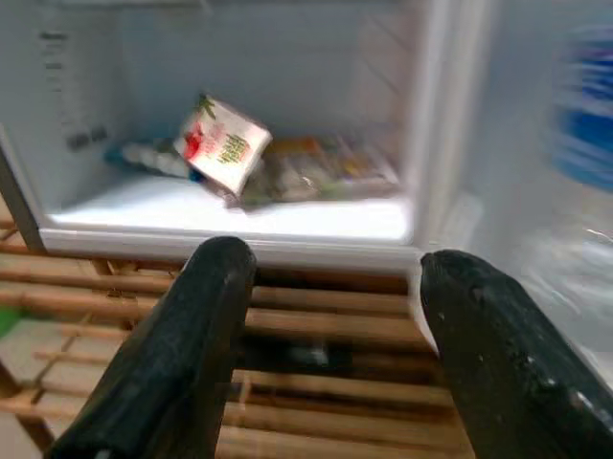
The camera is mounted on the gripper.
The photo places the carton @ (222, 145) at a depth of 0.376 m.
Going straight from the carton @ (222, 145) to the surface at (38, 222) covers 0.191 m.
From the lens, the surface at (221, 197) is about 0.392 m away.
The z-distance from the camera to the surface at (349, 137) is 0.453 m.
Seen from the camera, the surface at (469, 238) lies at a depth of 0.229 m.
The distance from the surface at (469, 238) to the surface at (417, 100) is 0.167 m.
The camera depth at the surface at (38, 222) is 0.370 m.
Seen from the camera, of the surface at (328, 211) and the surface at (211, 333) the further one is the surface at (328, 211).
